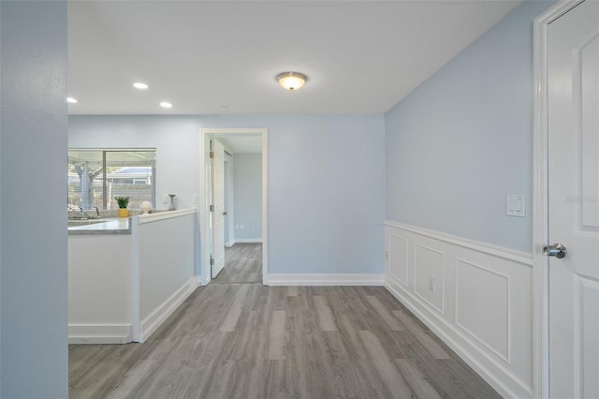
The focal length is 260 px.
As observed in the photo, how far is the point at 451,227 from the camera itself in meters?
2.10

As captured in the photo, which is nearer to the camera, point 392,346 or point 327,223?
point 392,346

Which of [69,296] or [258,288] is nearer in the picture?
[69,296]

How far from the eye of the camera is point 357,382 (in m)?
1.68

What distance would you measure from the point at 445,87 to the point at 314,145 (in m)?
1.71

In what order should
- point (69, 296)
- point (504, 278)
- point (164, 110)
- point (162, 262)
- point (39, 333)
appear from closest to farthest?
point (39, 333)
point (504, 278)
point (69, 296)
point (162, 262)
point (164, 110)

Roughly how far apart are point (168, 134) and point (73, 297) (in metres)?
2.21

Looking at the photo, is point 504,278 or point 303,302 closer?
point 504,278

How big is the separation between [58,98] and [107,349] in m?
1.93

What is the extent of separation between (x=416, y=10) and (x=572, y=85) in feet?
2.92

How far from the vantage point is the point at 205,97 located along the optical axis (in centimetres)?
286

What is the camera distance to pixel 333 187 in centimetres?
354

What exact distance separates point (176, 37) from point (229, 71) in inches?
21.1

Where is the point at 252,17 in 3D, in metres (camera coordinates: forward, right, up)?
(1.60, -0.29, 1.13)

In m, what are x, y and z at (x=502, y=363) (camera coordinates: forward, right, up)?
(1.59, 1.25, -1.01)

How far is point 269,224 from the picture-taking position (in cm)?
353

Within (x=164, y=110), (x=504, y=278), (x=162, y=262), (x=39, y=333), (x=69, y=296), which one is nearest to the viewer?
(x=39, y=333)

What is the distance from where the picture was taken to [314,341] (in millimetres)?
2150

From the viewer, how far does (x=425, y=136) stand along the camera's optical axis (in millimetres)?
2500

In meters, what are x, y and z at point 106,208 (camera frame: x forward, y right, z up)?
(3.73, -2.80, -0.13)

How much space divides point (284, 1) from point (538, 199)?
5.78 feet

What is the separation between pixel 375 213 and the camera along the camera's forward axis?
11.6 ft

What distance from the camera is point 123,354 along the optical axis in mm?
1976
